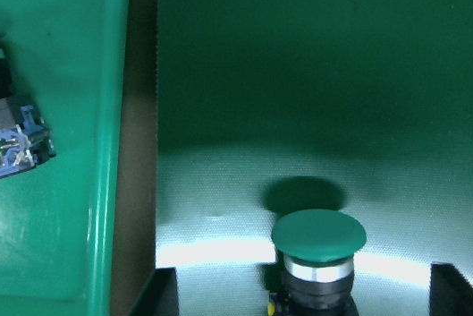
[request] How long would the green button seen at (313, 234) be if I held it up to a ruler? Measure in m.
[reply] about 0.038 metres
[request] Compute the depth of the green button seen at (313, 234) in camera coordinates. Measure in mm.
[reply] about 168 millimetres
